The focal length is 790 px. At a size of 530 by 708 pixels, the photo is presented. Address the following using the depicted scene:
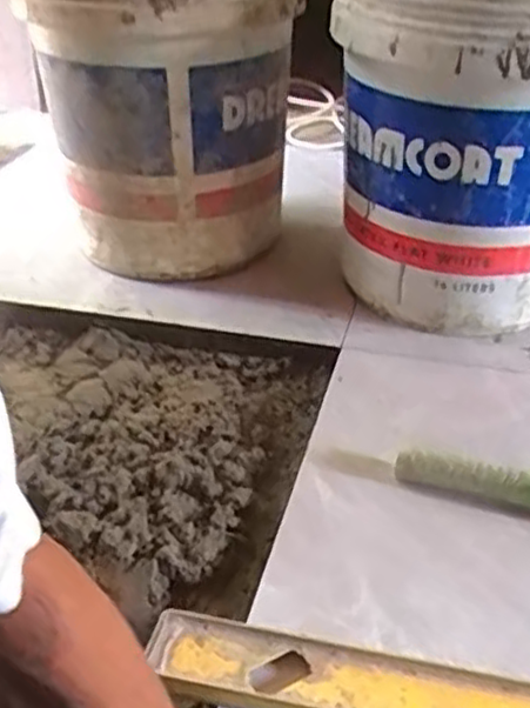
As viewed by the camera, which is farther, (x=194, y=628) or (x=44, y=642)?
(x=194, y=628)

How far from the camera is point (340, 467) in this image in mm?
683

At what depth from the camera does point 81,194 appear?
3.100ft

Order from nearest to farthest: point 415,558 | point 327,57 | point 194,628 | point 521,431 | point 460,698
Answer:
point 460,698, point 194,628, point 415,558, point 521,431, point 327,57

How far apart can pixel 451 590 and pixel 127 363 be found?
471mm

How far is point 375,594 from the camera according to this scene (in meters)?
0.568

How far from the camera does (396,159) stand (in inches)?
31.11

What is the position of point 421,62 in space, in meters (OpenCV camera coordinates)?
(0.133, -0.243, 0.698)

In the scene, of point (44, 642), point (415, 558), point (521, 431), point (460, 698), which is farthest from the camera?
point (521, 431)

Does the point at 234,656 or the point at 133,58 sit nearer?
the point at 234,656

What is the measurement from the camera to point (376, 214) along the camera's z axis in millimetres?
839

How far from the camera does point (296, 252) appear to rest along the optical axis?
99.6 centimetres

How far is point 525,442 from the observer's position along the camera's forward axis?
75.4cm

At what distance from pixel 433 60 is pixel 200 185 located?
301 mm

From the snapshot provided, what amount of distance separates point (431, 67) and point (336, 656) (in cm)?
48.9

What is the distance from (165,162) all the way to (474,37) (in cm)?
35.0

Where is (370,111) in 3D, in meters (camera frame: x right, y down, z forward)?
(0.103, -0.232, 0.797)

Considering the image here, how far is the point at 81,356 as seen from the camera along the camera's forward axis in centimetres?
89.6

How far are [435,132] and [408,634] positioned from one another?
457 millimetres

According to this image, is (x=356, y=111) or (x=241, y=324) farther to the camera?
(x=241, y=324)

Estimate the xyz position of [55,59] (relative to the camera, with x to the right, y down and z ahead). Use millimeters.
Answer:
(-216, -301, 868)

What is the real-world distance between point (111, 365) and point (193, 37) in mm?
346

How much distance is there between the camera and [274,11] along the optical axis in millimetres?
847
